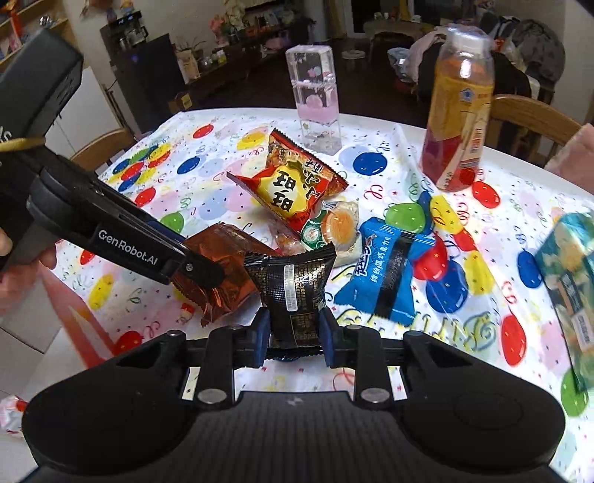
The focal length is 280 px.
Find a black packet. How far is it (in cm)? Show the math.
Location: (289, 284)
Opposite edges: (289, 256), (299, 346)
Size in pixels = sqrt((299 - 289)**2 + (346 - 256)**2) = 91 px
Actual size ~ 4.9 cm
Depth = focal length * actual size / size in pixels = 280 * 4.9 / 91 = 15.1 cm
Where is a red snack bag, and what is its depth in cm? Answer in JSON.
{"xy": [293, 180], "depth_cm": 25.5}
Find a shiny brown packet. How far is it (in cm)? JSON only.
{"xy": [223, 243], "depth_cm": 20.7}
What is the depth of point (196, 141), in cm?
45.8
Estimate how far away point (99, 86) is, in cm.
136.6
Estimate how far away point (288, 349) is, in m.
0.145
